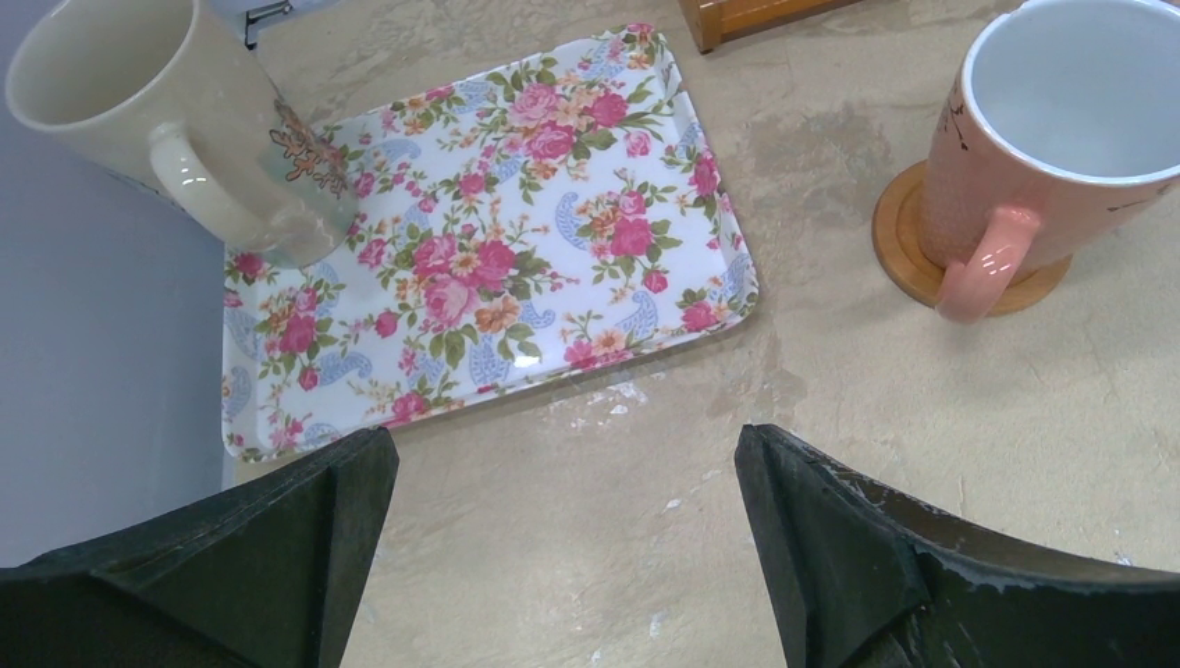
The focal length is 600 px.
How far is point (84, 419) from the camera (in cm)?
29.8
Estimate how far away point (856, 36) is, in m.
0.354
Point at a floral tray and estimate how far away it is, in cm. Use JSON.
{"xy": [543, 258], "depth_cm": 33.6}
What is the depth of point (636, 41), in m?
0.373
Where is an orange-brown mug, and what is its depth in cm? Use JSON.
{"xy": [1042, 118], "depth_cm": 24.7}
